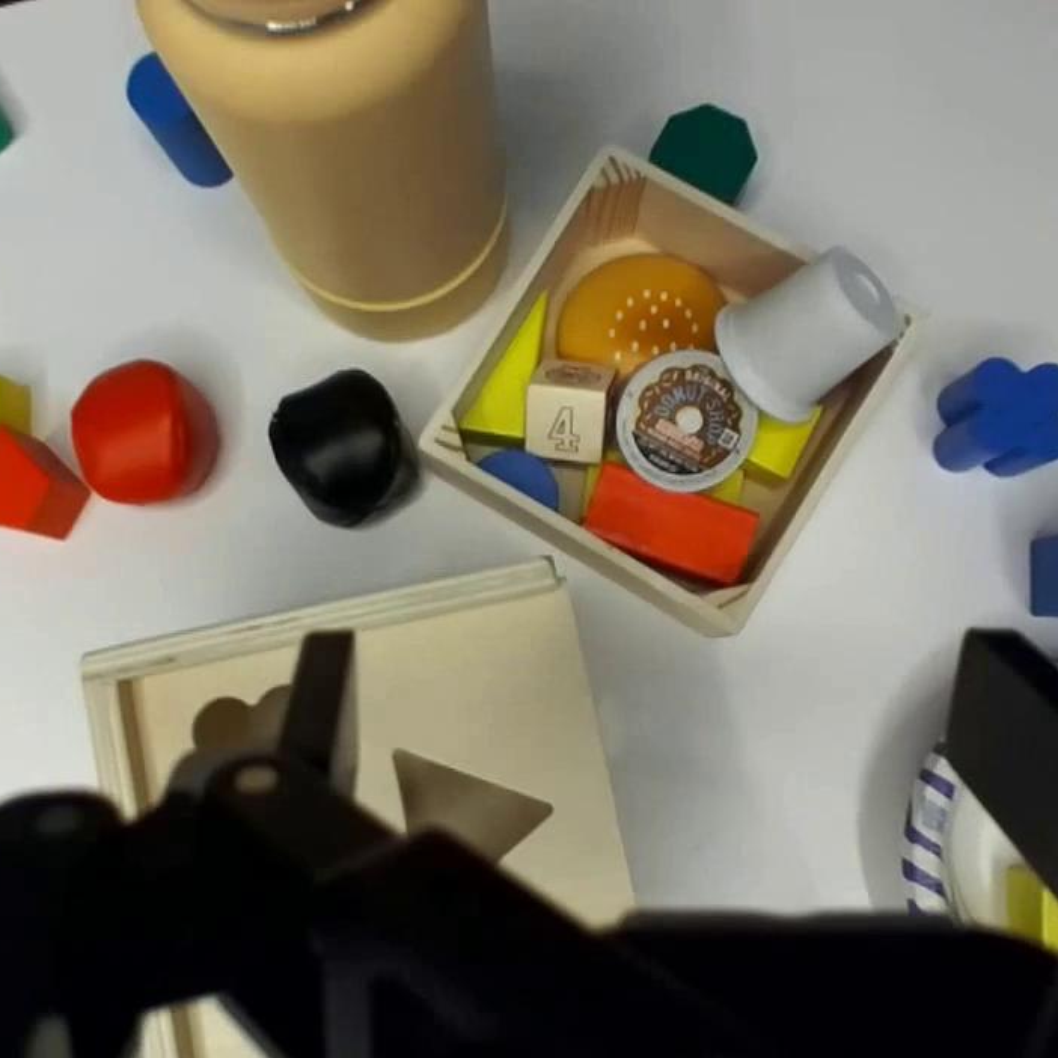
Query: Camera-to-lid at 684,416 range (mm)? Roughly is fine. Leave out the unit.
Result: 396
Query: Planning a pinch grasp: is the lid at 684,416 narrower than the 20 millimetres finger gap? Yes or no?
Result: no
